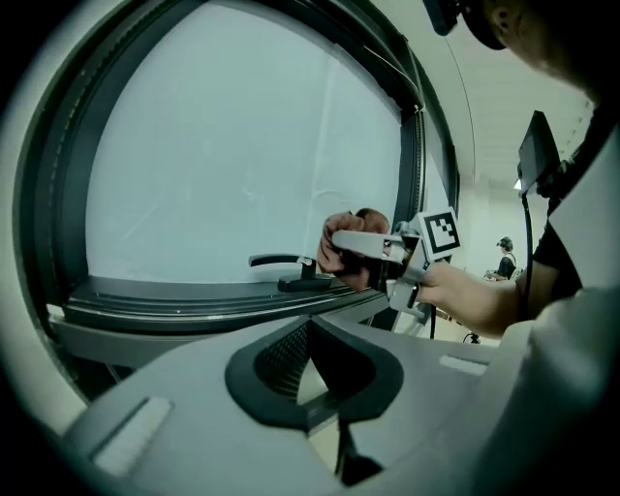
In terms of distance to the camera, which is greater: the point at (333, 330) or the handle at pixel (281, 259)?
Answer: handle at pixel (281, 259)
Please tell me the depth of the cloth at pixel (343, 260) as seen from the camera. Measure in inches. Leave out the unit.
Answer: 8.7
Give the depth of the point at (219, 329) relative to the camera. Measure in inches. Leave out the unit.
Answer: 6.3
Checking: how far is the point at (213, 313) from my camera right now? Measure in inches. Leave out the unit.
Answer: 6.3
Using depth, how far is the point at (219, 329) from the handle at pixel (281, 259)? Measure in inches. Leave out the unit.
Answer: 5.5
Report the depth value at the point at (330, 332). Measure in inches. Leave out the unit.
Answer: 3.1
